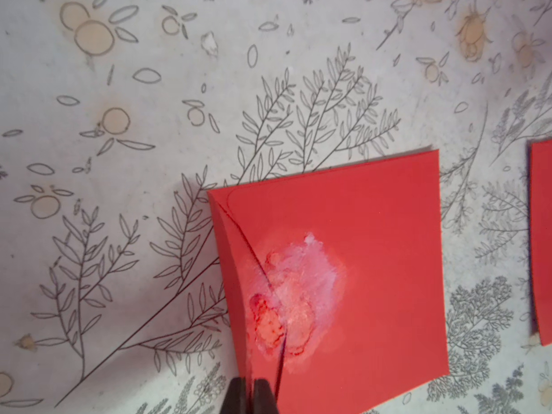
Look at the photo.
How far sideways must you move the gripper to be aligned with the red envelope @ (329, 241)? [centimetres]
right 2.9cm
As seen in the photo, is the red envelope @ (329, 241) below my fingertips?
no
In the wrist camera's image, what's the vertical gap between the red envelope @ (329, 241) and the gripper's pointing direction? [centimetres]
up 2.5cm
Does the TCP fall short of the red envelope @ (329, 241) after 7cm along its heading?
no
